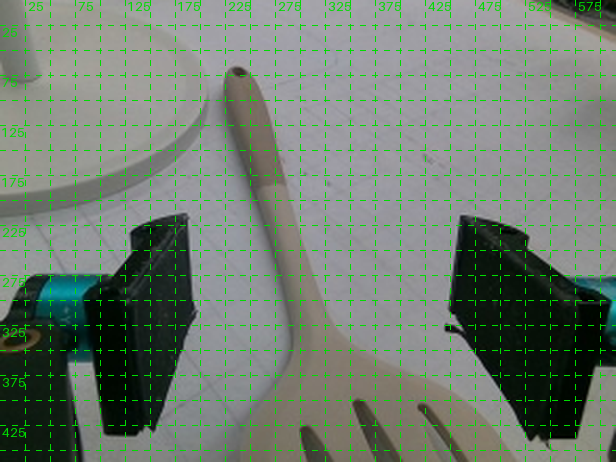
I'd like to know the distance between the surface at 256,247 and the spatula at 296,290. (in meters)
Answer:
0.030 m
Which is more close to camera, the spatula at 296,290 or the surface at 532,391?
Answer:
The surface at 532,391
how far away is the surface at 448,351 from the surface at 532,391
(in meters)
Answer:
0.120 m
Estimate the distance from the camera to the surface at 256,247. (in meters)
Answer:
0.211 m
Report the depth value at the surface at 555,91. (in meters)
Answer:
0.395 m
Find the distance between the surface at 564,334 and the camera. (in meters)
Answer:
0.071 m
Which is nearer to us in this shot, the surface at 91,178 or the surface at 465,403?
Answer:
The surface at 465,403
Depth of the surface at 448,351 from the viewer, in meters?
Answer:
0.192 m
